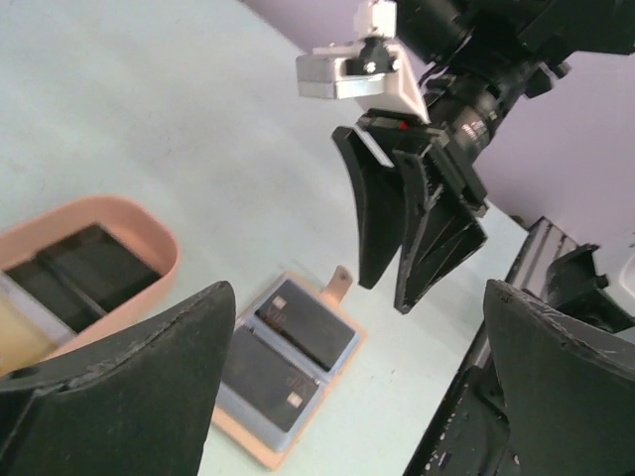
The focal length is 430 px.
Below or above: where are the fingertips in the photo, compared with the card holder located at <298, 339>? above
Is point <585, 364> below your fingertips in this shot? yes
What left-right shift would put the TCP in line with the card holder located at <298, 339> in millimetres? 57 millimeters left
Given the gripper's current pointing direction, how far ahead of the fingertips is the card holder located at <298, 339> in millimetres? 94 millimeters
